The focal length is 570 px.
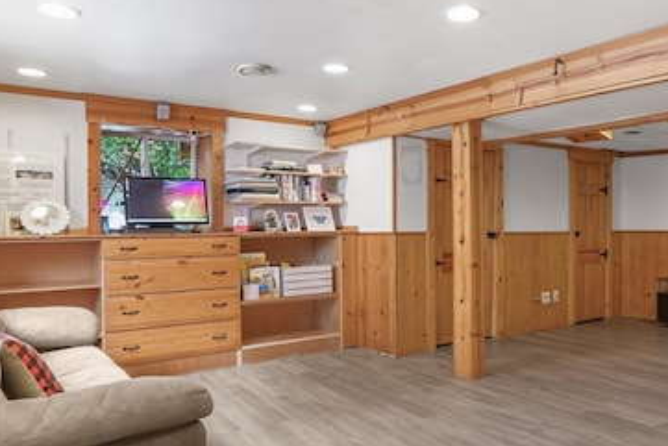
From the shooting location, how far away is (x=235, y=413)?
3742mm

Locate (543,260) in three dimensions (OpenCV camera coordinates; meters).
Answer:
(2.43, 0.43, 6.30)

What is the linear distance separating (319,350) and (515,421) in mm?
2436

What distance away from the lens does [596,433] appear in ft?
9.98

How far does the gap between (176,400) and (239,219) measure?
352 centimetres

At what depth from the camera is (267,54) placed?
358cm

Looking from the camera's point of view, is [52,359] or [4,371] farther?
[52,359]

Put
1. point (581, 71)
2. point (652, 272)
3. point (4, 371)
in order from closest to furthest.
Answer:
point (4, 371) → point (581, 71) → point (652, 272)

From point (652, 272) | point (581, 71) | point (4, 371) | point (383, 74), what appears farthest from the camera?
point (652, 272)

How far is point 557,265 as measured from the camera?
6.41m

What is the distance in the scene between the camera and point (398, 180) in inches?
204

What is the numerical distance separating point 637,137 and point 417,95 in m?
2.88

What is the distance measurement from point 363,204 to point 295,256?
35.9 inches

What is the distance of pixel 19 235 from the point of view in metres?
4.32

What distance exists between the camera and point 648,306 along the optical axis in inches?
262

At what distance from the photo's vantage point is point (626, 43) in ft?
9.81

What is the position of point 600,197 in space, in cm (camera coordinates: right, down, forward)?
(341, -33, 688)

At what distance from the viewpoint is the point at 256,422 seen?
3545mm

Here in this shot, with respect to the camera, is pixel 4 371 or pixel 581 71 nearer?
pixel 4 371

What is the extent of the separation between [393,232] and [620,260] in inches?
146

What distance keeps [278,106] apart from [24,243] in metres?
2.25

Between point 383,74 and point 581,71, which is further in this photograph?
point 383,74

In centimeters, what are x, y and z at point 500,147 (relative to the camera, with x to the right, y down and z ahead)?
(182, -82, 600)
